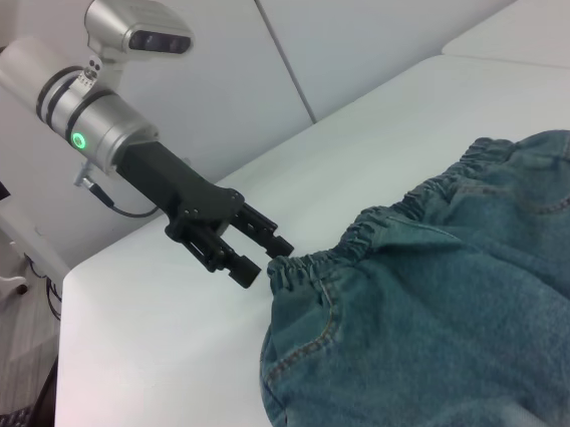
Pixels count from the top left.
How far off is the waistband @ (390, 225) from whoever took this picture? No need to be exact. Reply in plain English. The waistband @ (390, 225) is at a depth of 47cm.
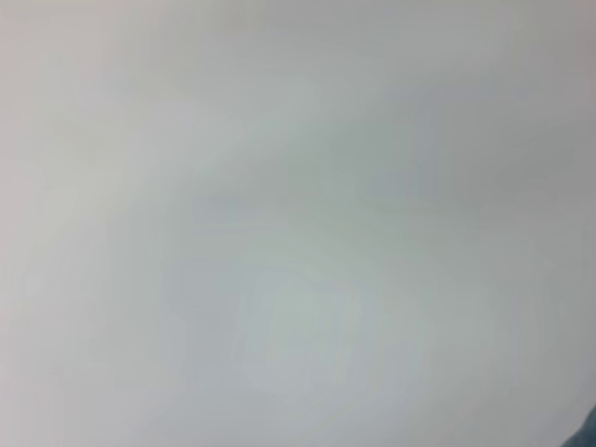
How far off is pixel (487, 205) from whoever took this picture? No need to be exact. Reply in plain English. Pixel (487, 205) is at a depth of 29cm.
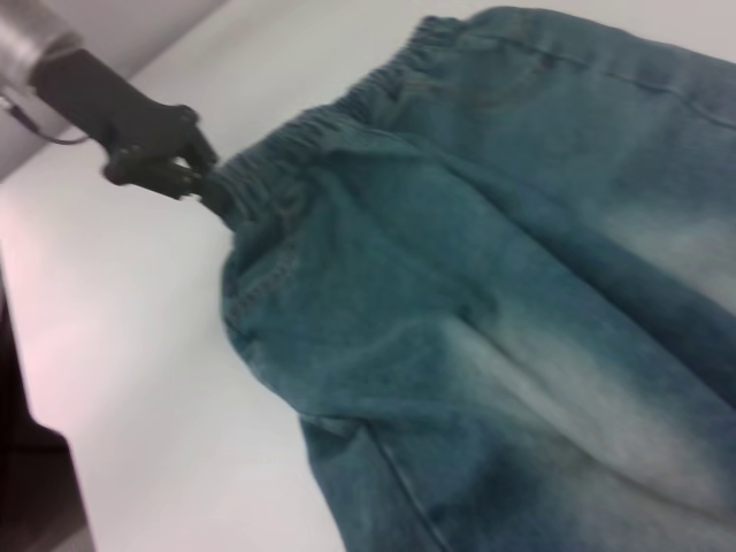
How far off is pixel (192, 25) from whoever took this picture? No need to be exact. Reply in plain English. Pixel (192, 25) is at a depth of 80cm.
